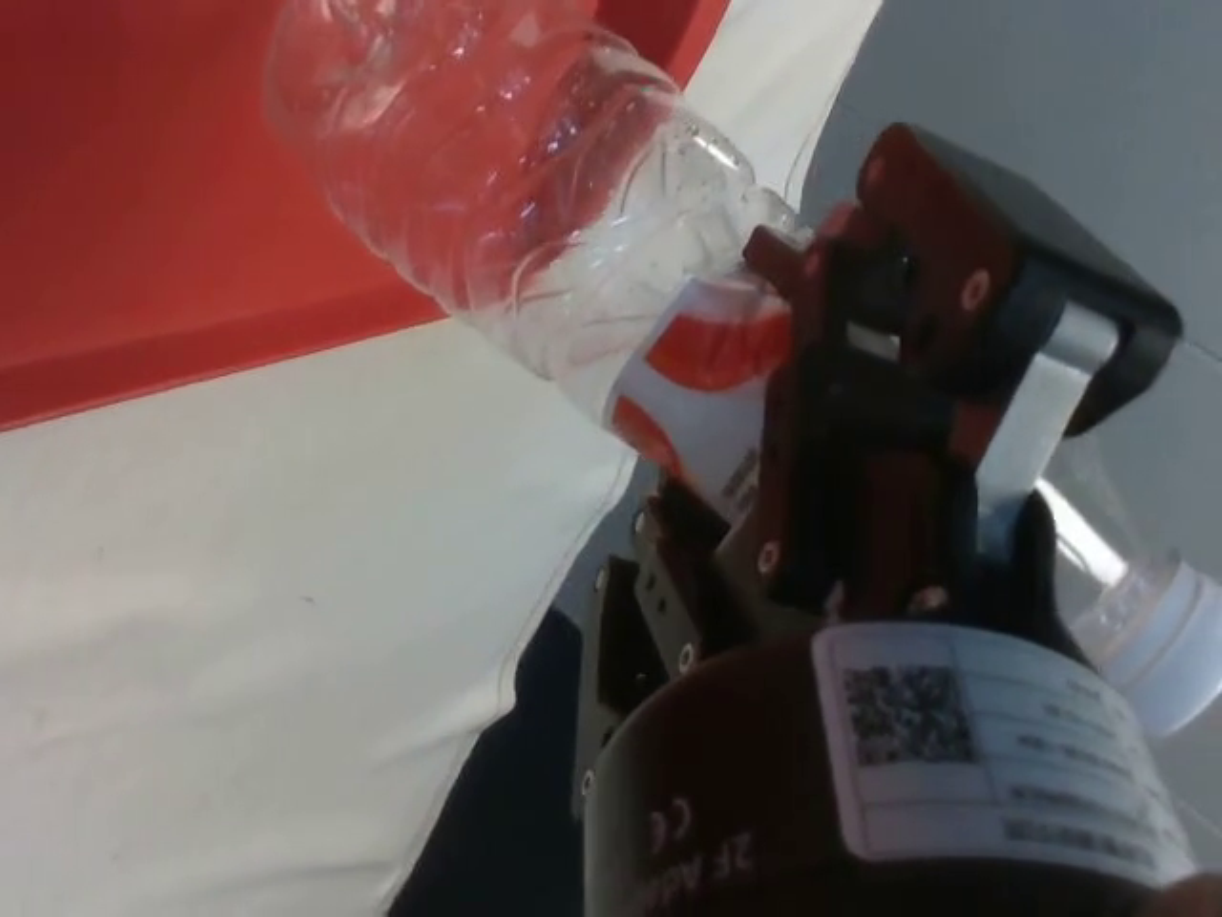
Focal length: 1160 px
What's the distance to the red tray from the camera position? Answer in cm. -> Around 31.4cm.
